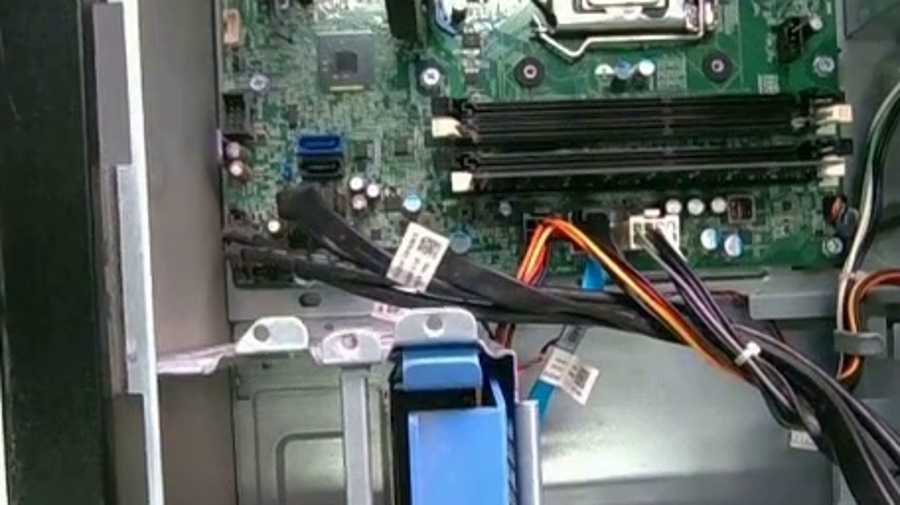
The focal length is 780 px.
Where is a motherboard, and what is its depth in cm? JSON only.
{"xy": [488, 32], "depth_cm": 30.4}
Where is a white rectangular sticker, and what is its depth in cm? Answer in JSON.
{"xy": [423, 249], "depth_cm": 23.2}
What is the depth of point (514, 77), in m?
0.305
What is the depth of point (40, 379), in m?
0.144
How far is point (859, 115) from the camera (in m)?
0.320
